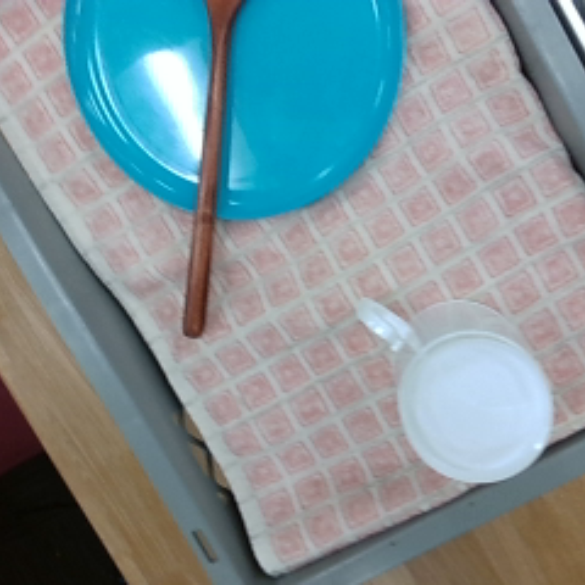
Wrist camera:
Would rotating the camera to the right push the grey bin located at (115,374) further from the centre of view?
yes
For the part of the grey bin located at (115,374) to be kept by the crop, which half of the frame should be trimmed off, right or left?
right
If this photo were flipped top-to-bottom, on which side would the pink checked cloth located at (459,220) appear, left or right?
right
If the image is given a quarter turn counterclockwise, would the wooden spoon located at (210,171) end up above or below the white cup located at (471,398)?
below
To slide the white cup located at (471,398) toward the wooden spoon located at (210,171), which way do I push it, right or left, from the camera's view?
left
